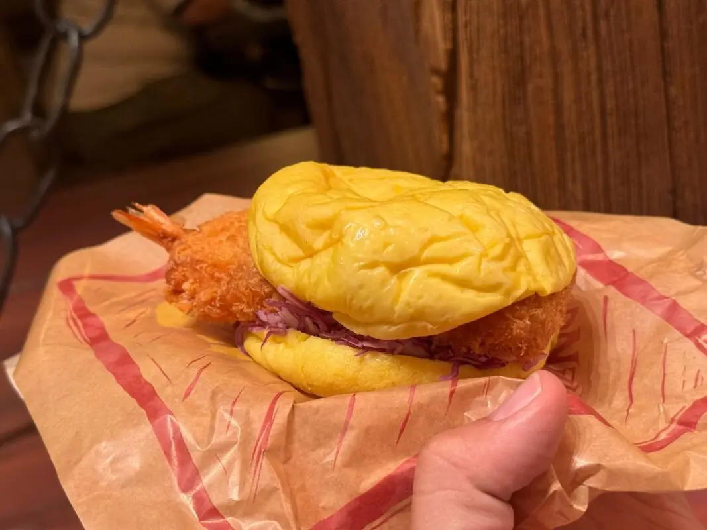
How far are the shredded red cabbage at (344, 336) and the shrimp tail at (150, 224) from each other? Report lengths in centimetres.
8.4

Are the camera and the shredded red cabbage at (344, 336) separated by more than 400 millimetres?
no

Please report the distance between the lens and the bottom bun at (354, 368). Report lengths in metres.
0.263

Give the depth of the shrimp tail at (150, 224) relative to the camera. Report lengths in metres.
0.310

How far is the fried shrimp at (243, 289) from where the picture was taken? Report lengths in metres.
0.283

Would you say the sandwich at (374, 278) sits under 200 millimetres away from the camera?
no

